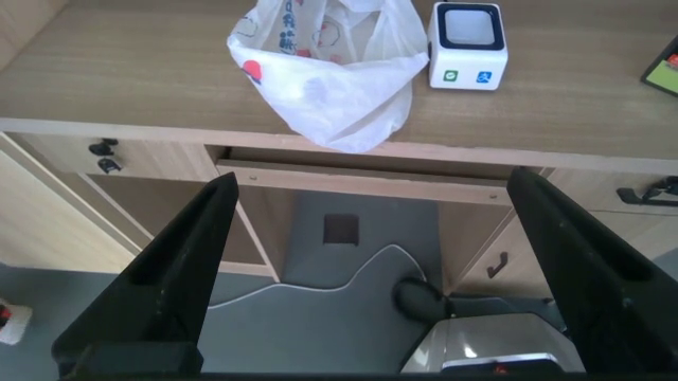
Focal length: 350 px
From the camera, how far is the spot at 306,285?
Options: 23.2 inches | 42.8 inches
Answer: 42.8 inches
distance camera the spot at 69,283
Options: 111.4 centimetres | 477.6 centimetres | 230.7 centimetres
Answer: 111.4 centimetres
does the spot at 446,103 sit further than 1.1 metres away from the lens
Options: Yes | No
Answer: No
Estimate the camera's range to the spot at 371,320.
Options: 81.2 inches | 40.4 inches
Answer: 40.4 inches
